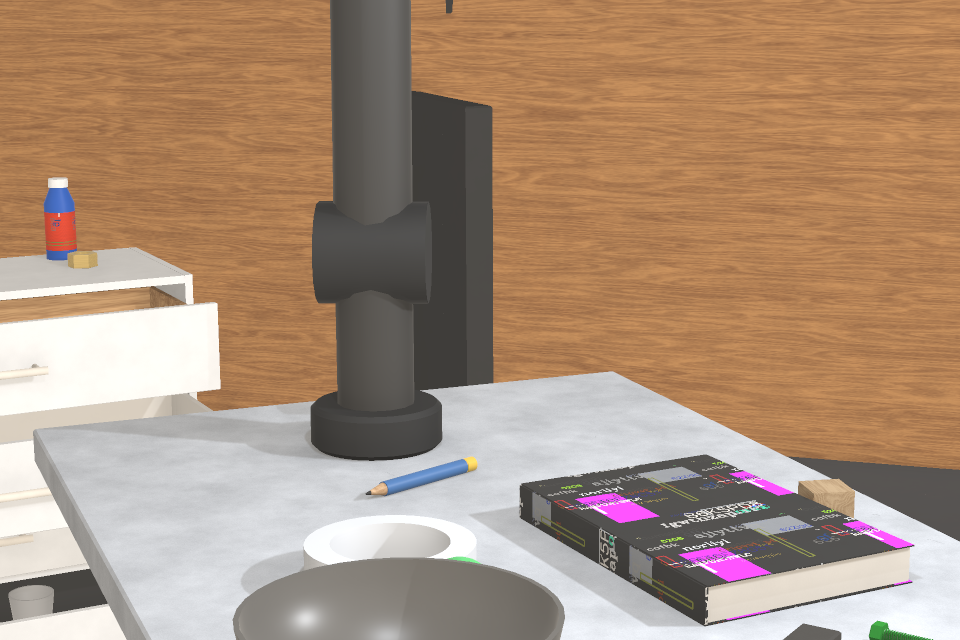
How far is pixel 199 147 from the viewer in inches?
173.57

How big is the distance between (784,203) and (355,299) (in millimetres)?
2780

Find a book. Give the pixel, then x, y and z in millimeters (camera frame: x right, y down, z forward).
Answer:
(714,538), at (147, 137, 1089)

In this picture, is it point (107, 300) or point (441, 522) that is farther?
point (107, 300)

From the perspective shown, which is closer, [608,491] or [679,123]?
[608,491]

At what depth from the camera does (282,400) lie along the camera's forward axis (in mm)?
4480

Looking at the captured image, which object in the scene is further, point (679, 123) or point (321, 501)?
point (679, 123)

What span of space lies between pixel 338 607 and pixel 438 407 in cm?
43.0

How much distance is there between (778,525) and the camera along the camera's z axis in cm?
111.3

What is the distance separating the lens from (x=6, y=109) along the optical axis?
4.55 m

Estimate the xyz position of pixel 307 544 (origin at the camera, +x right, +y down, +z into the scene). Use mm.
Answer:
(-108, 140, 1084)

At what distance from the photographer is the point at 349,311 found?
1.35m

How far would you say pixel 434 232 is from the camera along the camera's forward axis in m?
4.00

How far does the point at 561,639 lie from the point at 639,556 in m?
0.10

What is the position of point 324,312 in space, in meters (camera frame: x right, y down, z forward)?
(-0.394, -0.019, 4.396)

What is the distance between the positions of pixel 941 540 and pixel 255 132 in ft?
11.06

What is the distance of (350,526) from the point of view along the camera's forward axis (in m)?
1.12

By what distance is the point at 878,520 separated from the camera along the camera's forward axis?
3.939 ft
